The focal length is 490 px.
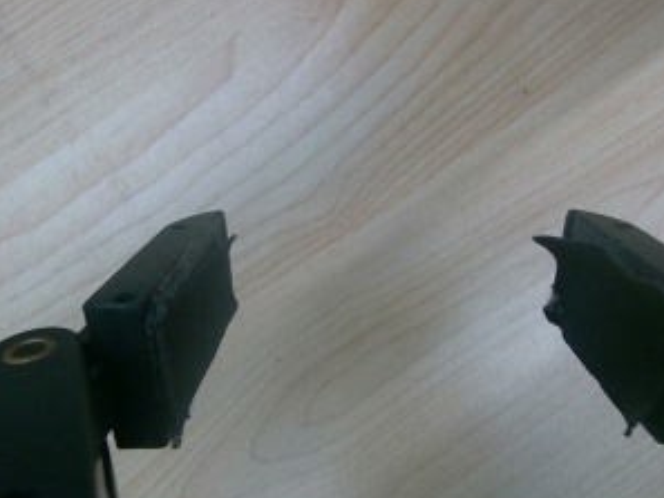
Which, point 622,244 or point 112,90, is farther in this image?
point 112,90

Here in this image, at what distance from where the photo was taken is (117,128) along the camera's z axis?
18.1cm

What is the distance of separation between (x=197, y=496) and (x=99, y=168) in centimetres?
12.0

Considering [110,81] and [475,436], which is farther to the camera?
[110,81]

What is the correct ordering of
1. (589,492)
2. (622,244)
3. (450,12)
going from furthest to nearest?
(450,12) → (589,492) → (622,244)

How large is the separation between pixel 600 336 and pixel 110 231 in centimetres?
15.9

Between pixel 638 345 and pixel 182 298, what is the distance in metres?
0.077

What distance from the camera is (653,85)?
16.9 centimetres

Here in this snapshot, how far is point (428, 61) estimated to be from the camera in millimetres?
176

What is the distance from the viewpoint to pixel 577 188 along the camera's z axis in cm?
16.8

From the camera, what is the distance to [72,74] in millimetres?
185

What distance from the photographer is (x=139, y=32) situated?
185 mm

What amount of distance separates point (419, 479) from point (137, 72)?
17.6 centimetres

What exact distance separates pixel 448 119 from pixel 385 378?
0.095 metres

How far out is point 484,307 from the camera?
166 millimetres

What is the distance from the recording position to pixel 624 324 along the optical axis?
8.1cm

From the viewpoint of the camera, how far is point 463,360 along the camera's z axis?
164mm

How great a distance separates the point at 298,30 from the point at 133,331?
0.468ft

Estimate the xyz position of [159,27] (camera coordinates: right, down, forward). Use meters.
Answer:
(-0.063, -0.082, 0.184)

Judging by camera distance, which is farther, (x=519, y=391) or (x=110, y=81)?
(x=110, y=81)

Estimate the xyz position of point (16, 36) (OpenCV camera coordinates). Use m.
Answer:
(-0.117, -0.079, 0.188)

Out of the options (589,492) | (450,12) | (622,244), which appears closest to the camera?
(622,244)

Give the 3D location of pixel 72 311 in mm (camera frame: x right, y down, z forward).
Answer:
(-91, 22, 175)
